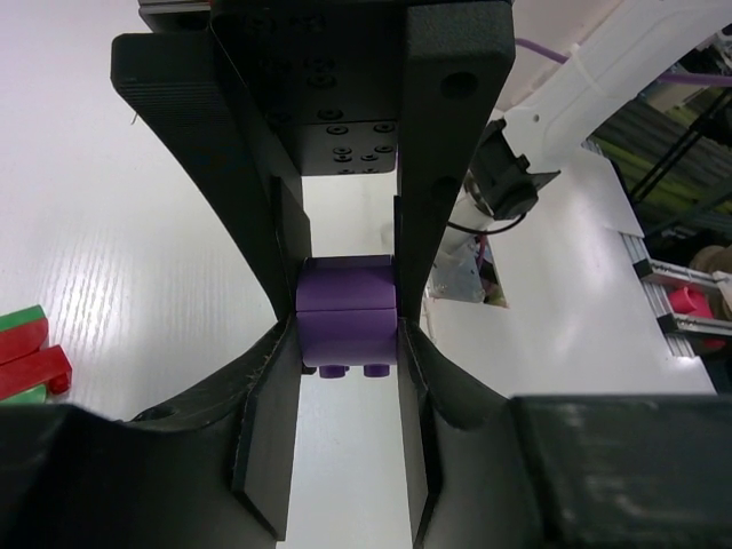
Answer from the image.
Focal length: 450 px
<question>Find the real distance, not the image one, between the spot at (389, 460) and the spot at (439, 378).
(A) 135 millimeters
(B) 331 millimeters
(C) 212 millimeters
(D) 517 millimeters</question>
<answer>B</answer>
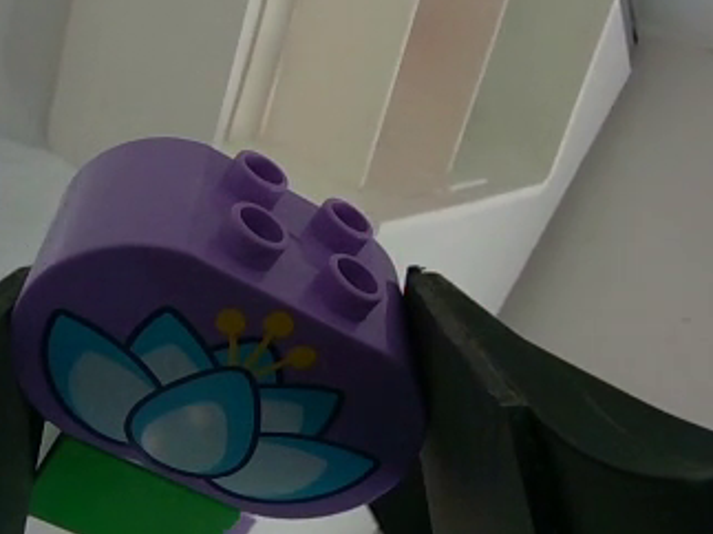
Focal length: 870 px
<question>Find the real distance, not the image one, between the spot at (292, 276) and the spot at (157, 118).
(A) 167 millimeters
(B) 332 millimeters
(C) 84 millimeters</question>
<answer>A</answer>
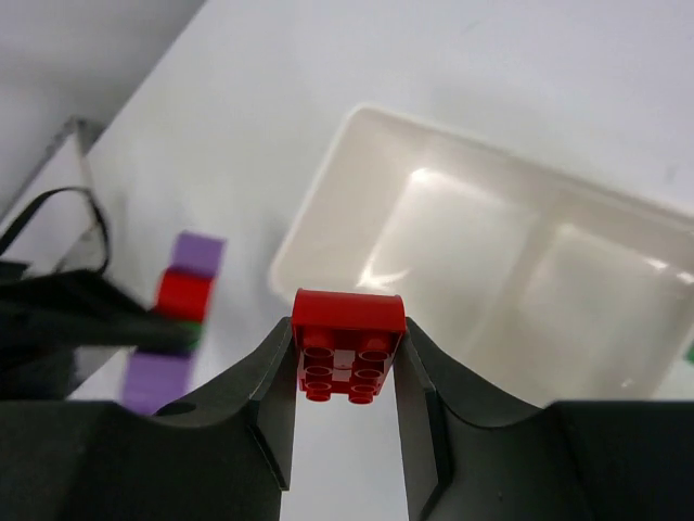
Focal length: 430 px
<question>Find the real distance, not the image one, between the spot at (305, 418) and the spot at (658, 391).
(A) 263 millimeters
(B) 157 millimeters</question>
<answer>A</answer>
